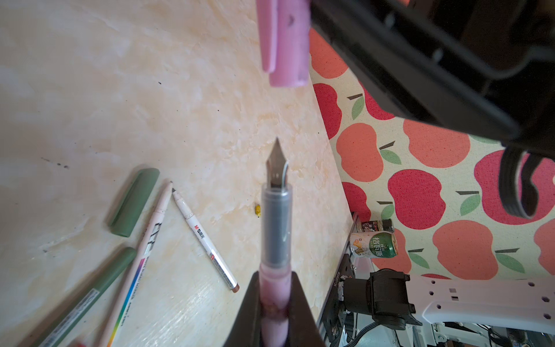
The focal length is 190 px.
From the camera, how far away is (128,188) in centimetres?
16.9

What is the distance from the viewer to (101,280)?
0.456 ft

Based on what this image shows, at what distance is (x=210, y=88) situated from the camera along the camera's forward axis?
268 millimetres

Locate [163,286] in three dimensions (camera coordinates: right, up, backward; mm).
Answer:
(-99, -99, -176)

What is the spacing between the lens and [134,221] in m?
0.160

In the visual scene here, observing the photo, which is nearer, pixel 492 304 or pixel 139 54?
pixel 139 54

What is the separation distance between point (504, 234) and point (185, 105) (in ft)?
2.648

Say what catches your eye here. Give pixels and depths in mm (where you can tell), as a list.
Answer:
- green cap [135, 201]: 164 mm
- lilac pen [276, 228]
- green pen [99, 285]: 137 mm

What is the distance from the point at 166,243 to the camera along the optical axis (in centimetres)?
18.5

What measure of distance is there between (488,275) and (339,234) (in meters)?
0.455

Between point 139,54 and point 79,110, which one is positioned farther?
point 139,54

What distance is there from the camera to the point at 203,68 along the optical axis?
265 millimetres

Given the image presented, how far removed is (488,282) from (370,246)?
24.9 centimetres

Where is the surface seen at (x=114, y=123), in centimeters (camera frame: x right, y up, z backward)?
(-14.0, 3.8, -17.1)

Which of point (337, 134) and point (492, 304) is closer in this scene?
point (492, 304)

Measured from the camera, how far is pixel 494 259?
0.541 metres

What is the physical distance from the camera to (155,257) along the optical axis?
17.5 centimetres

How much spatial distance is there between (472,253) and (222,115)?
770 mm
